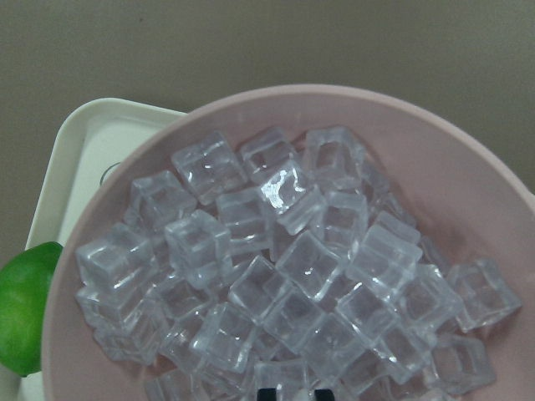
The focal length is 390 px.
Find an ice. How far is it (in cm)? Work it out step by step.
Position in the image: (206, 164)
Endpoints: (185, 182), (234, 155)
Apparent size = √((234 − 185)² + (182 − 155)²) = 56 px
Physical size ≈ 2.4 cm
Depth = focal length × physical size ÷ apparent size = 390 × 2.4 ÷ 56 = 16.7 cm
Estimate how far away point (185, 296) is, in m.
0.170
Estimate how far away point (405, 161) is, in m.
0.174
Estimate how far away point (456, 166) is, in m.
0.156
